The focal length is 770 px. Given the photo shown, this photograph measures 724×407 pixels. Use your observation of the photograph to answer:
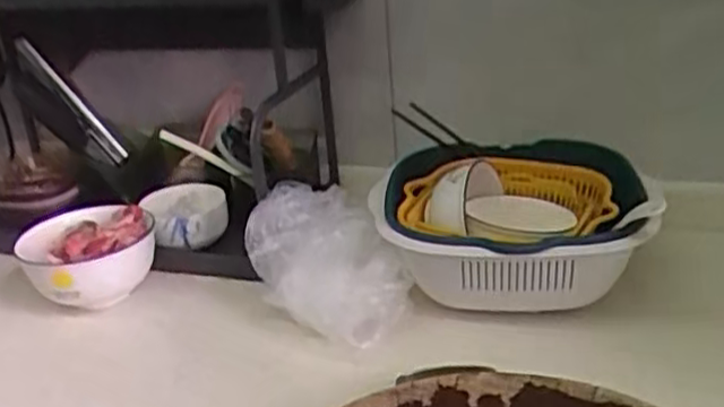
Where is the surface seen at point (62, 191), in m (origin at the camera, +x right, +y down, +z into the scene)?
(-0.405, -0.016, 1.047)

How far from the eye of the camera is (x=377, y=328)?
0.734 metres

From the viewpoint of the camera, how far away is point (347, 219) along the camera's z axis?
0.807 meters

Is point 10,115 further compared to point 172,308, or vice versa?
point 10,115

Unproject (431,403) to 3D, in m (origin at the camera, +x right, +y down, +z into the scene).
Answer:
(0.055, 0.157, 0.609)

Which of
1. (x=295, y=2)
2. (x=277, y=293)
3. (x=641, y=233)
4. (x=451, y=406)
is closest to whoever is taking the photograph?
(x=451, y=406)

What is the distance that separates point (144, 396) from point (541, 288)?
0.386 m

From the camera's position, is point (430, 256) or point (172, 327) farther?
point (172, 327)

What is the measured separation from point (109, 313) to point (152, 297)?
0.048 m

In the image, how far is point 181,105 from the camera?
1095 mm

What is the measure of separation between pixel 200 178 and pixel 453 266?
1.382 ft

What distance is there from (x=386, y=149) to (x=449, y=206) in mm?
201

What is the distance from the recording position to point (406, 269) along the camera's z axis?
29.04 inches

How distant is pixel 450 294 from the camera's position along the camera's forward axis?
764mm

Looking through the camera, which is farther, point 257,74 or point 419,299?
point 257,74

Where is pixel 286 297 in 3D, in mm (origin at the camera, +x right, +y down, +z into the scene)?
(-75, 94, 770)

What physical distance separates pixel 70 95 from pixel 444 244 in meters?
0.588

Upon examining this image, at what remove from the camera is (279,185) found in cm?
80.3

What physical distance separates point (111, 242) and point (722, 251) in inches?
28.72

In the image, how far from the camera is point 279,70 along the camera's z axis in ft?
2.797

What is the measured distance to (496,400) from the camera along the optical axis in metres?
0.603

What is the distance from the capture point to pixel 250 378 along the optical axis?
0.722 meters

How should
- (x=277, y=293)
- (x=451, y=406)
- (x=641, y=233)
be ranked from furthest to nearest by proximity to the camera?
(x=277, y=293) → (x=641, y=233) → (x=451, y=406)
